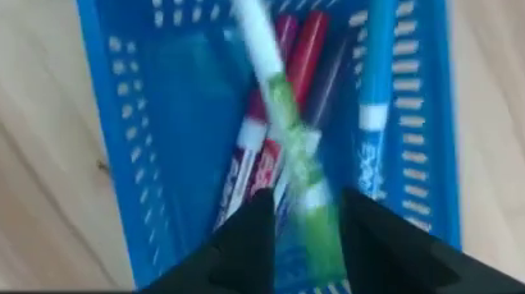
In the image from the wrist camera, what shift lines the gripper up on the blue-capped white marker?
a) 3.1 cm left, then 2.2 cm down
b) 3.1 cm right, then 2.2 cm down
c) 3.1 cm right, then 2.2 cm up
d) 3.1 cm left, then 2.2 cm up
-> c) 3.1 cm right, then 2.2 cm up
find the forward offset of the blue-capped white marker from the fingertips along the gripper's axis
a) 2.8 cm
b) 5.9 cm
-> b) 5.9 cm
